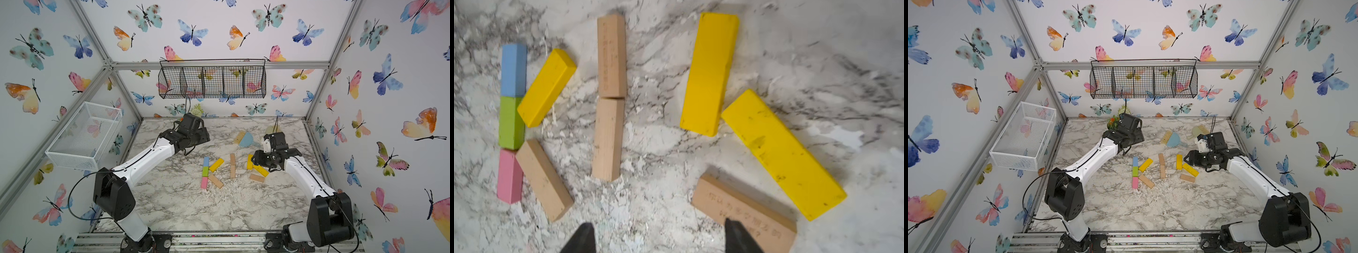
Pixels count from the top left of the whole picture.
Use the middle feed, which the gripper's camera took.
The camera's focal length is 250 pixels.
* **the long slanted yellow wooden bar seen at 783,154 distance along gripper axis:** 83 millimeters
* **the long slanted yellow wooden bar seen at 783,154 L-R distance from jaws:** 92 millimeters to the right
